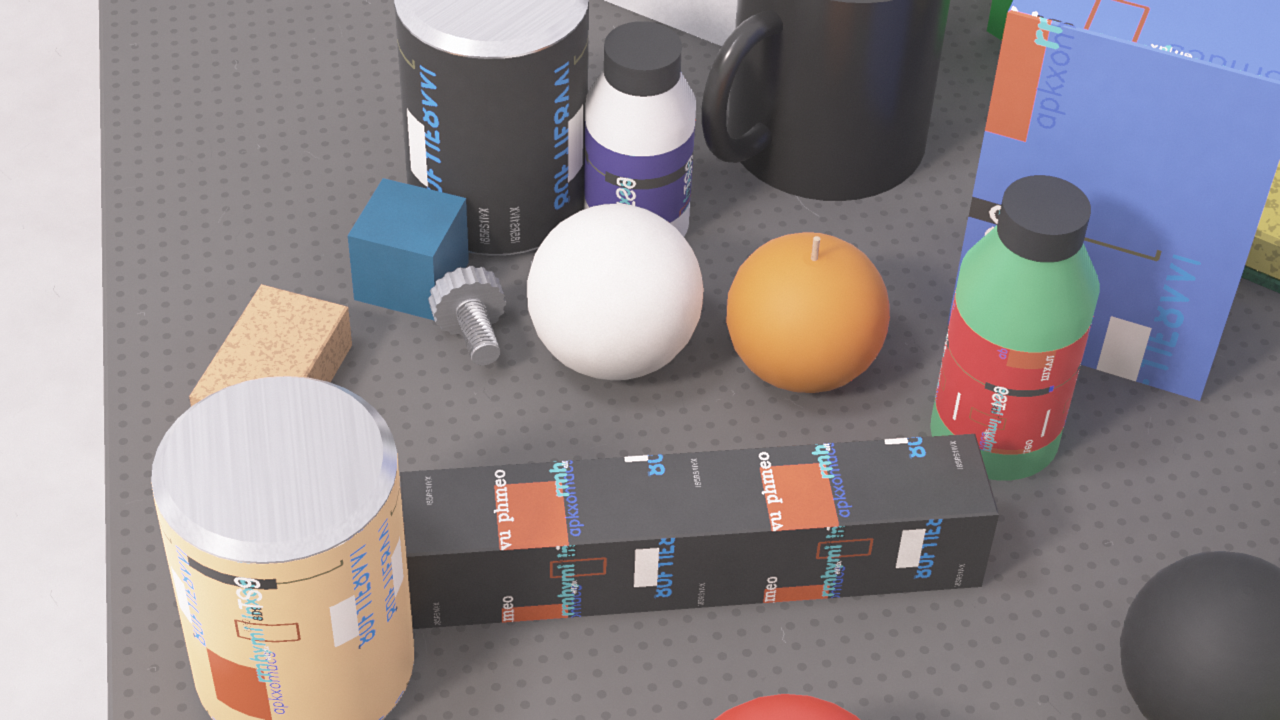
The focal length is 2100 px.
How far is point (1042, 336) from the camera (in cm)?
72.6
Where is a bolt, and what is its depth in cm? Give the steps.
Position in the image: (470, 309)
Endpoints: (432, 310), (497, 318)
Apparent size = sqrt((497 - 432)**2 + (318 - 310)**2) = 65 px
True size ~ 2.7 cm
Distance from the camera = focal length * true size / apparent size = 2100 * 2.7 / 65 = 87.2 cm
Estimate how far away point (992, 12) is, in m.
0.959
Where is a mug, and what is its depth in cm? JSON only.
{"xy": [826, 93], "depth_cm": 84.4}
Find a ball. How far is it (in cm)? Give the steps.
Position in the image: (615, 292)
Endpoints: (553, 354), (676, 230)
Apparent size = sqrt((676 - 553)**2 + (354 - 230)**2) = 175 px
True size ~ 6.5 cm
Distance from the camera = focal length * true size / apparent size = 2100 * 6.5 / 175 = 78.0 cm
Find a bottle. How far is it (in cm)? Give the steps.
Position in the image: (641, 125)
Endpoints: (585, 125), (694, 130)
Apparent size = sqrt((694 - 585)**2 + (130 - 125)**2) = 109 px
True size ~ 4.3 cm
Distance from the camera = focal length * true size / apparent size = 2100 * 4.3 / 109 = 82.8 cm
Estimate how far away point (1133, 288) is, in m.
0.787
